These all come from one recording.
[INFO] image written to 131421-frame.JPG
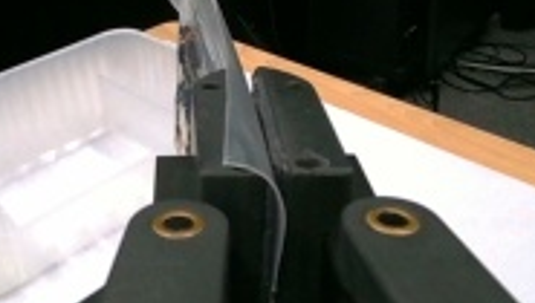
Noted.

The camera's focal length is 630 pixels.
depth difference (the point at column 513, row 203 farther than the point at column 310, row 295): 15.3in
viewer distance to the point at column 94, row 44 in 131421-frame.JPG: 21.1in
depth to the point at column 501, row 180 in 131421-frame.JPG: 19.6in
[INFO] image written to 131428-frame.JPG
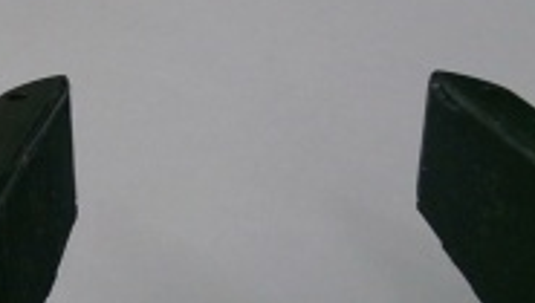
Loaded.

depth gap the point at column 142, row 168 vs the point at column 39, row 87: 4.4in
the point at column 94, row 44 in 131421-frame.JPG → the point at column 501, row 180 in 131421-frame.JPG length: 13.7in
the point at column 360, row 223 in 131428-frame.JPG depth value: 7.2in
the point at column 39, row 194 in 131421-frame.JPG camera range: 19.8in
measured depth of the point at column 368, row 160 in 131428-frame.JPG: 7.8in
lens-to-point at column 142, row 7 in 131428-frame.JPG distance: 10.9in
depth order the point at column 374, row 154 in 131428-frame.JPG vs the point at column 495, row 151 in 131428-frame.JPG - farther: the point at column 374, row 154 in 131428-frame.JPG
